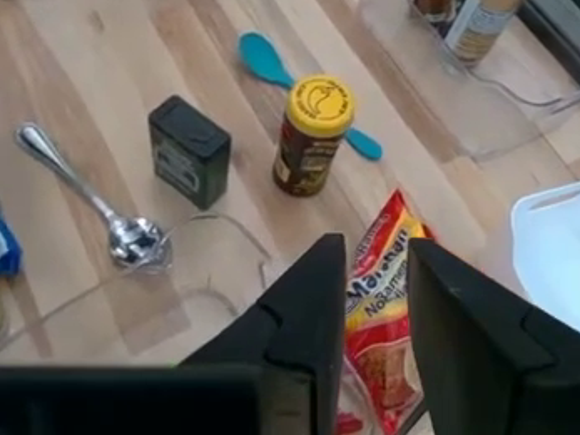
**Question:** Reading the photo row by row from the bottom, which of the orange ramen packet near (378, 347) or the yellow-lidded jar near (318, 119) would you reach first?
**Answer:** the orange ramen packet

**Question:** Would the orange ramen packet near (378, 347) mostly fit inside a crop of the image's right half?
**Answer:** yes

